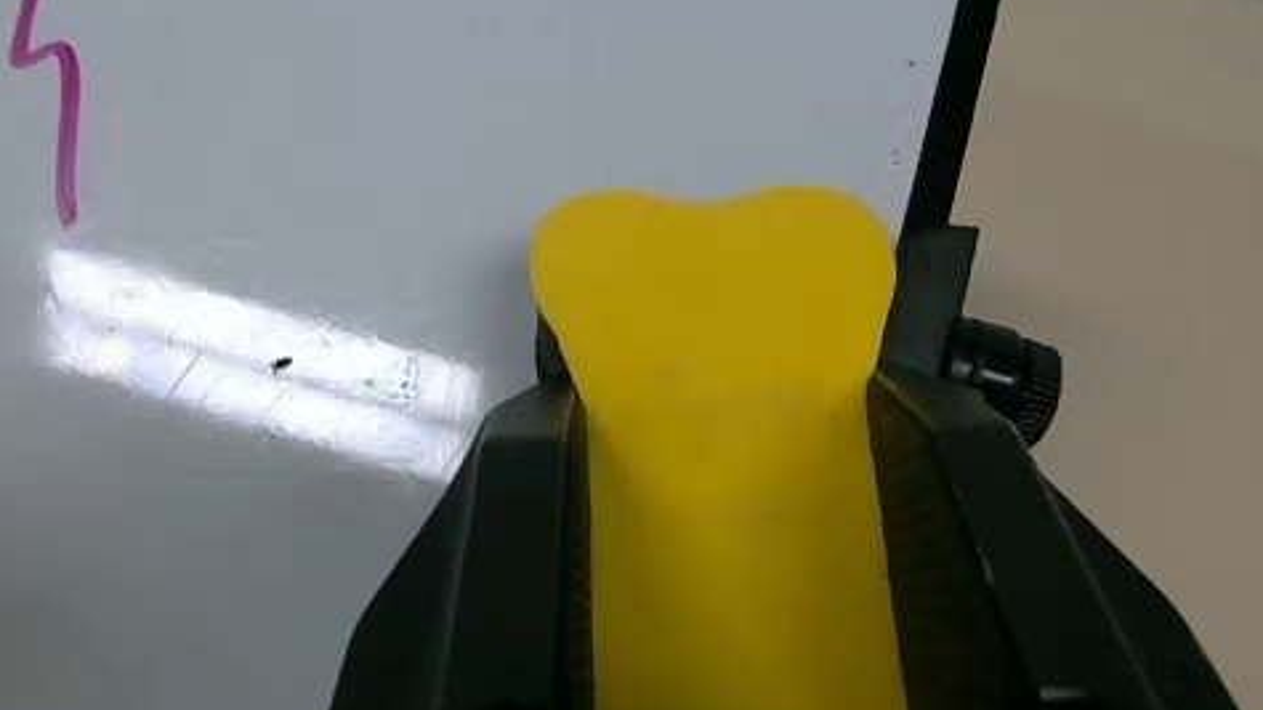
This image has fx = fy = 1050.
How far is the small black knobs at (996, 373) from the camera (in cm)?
12.2
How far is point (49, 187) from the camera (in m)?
0.136
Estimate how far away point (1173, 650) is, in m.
0.065
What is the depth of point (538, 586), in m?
0.066
